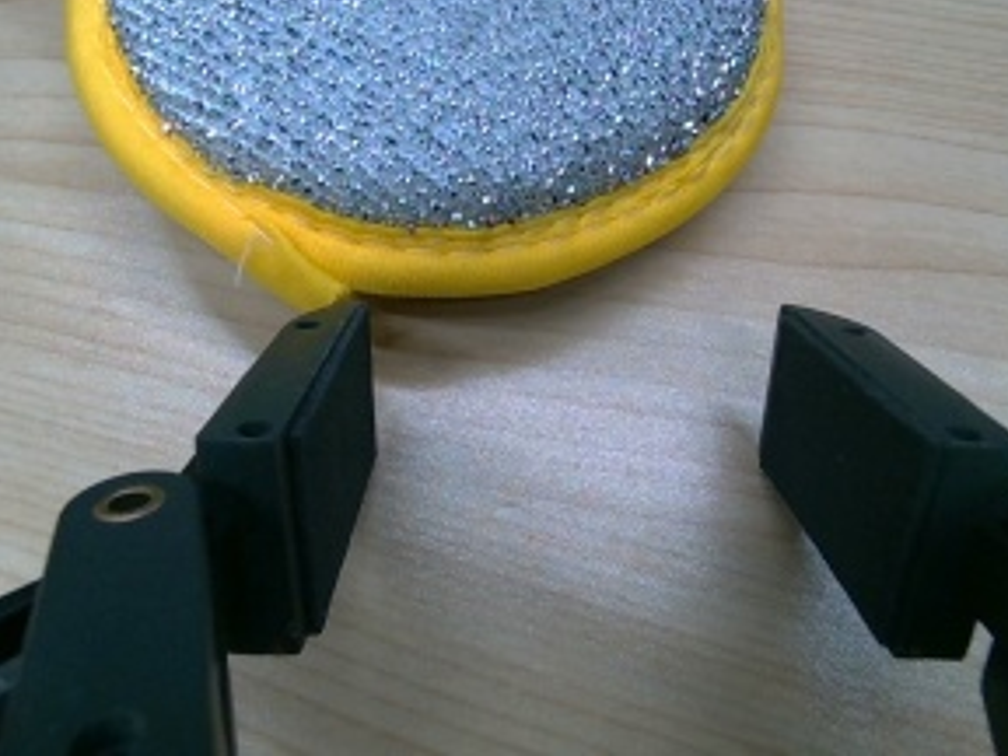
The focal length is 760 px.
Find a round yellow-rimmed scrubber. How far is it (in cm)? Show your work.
Pixel: (425, 103)
Endpoints: (89, 112), (771, 112)
Size in pixels = 771 - 89 = 682 px
Real size ~ 10.6 cm
Depth = focal length * real size / size in pixels = 760 * 10.6 / 682 = 11.8 cm
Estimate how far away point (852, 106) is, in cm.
14.4
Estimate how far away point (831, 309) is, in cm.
12.4
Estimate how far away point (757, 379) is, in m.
0.12
